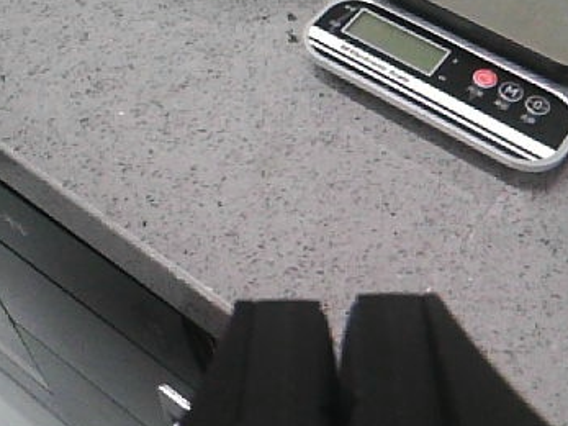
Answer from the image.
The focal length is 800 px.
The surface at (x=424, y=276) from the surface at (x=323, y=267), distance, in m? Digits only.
0.045
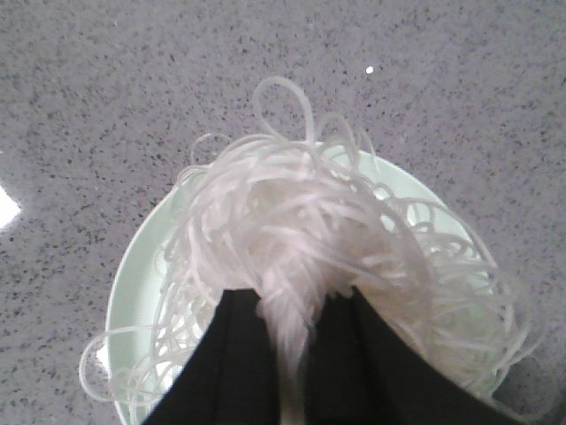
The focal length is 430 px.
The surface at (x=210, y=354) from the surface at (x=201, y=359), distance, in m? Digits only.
0.002
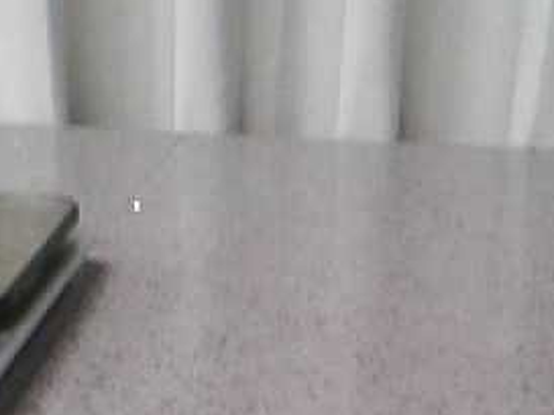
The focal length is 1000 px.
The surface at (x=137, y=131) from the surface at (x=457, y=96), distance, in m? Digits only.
0.254
